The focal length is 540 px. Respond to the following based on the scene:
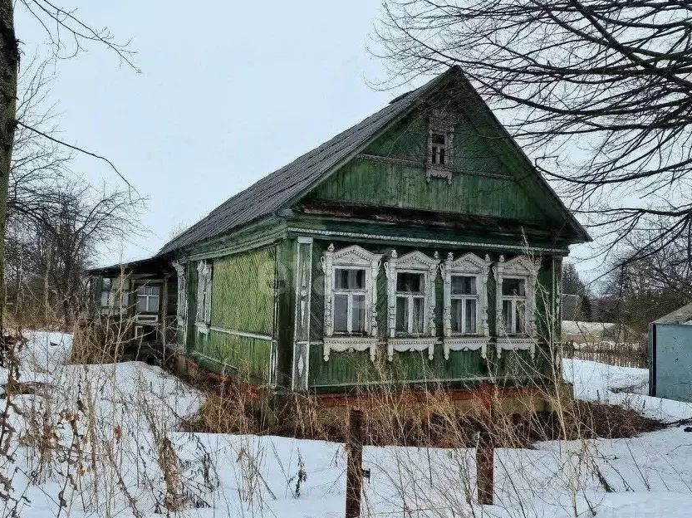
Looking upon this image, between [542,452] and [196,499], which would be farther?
[542,452]

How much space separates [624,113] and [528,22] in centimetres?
131

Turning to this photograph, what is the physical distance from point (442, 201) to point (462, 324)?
7.33 ft

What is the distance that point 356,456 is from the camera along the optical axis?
3647 millimetres

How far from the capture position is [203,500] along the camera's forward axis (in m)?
3.72

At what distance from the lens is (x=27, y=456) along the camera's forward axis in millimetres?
4397

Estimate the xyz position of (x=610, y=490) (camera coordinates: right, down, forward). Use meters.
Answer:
(2.13, 1.87, 4.41)

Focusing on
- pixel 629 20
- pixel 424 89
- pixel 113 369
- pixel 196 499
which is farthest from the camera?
pixel 424 89

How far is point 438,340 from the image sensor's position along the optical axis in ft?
30.7

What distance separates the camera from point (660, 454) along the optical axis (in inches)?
288

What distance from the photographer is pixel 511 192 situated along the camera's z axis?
10543 millimetres

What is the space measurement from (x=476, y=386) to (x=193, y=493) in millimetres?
6866

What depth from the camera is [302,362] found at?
26.6ft

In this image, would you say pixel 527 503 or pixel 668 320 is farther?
pixel 668 320

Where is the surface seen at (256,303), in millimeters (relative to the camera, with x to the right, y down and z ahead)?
(-1548, 767, 9290)

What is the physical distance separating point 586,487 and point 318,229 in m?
5.08

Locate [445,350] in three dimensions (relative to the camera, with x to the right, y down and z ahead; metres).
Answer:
(1.72, 1.59, 9.42)

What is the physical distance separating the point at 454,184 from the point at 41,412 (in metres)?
7.51

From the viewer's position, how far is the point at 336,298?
8733 millimetres

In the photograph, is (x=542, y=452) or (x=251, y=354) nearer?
(x=542, y=452)

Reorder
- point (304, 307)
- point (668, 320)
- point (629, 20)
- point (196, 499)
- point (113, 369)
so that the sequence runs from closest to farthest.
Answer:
1. point (113, 369)
2. point (196, 499)
3. point (629, 20)
4. point (304, 307)
5. point (668, 320)

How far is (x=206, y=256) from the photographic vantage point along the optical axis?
1214 cm

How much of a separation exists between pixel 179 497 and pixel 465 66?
489 centimetres
